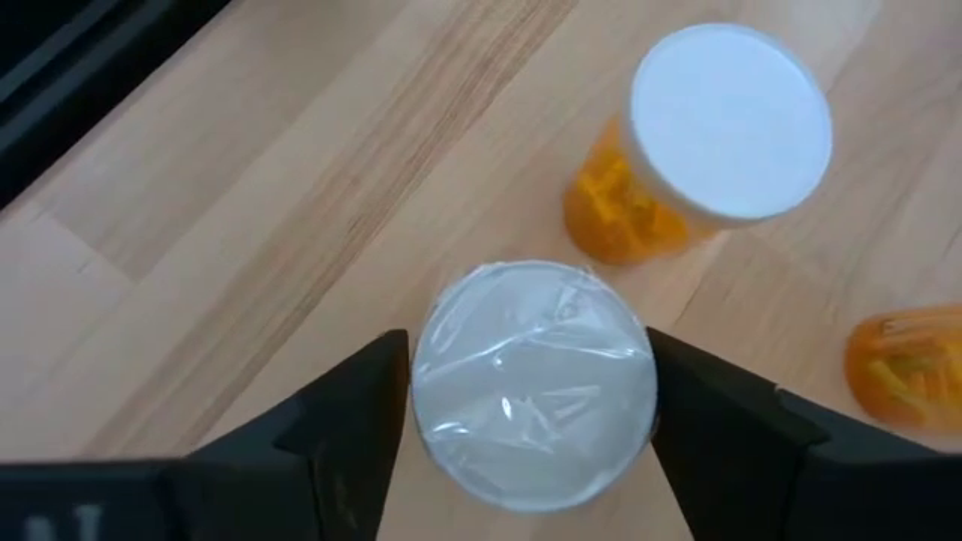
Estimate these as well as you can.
Can you estimate how wide the white-capped bottle actually is?
about 4.6 centimetres
